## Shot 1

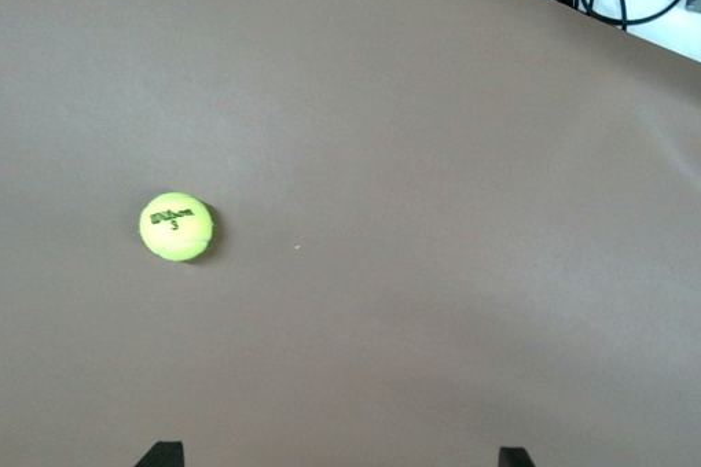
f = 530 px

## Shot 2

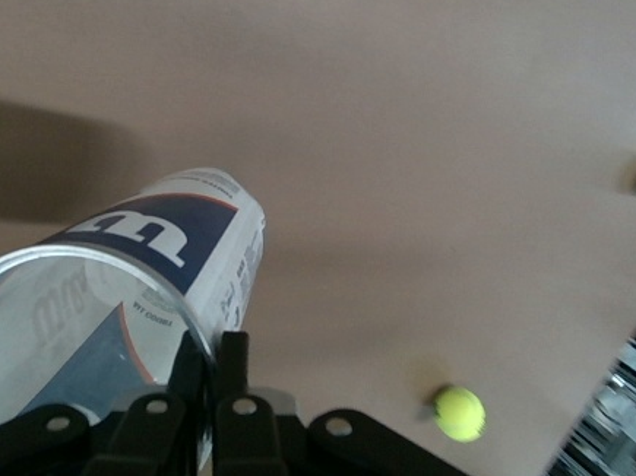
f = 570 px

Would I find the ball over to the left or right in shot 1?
left

